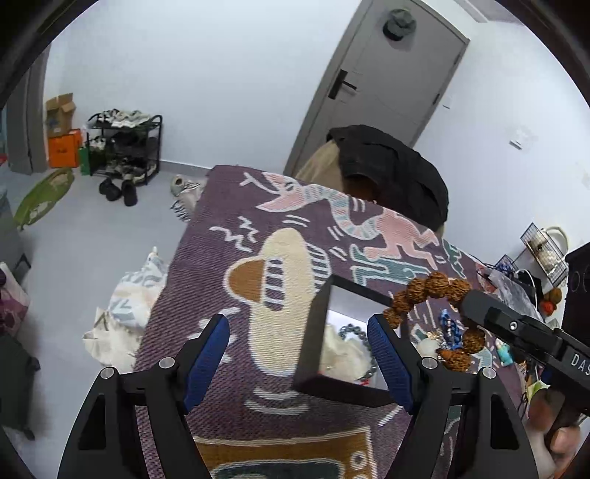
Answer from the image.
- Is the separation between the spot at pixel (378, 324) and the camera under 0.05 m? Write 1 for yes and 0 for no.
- 0
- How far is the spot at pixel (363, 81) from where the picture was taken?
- 115.2 cm
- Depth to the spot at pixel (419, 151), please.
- 143.6 cm
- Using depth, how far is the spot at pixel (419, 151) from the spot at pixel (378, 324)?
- 181.5 cm
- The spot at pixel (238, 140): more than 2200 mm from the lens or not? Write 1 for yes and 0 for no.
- 0
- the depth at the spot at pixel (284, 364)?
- 20.9 cm
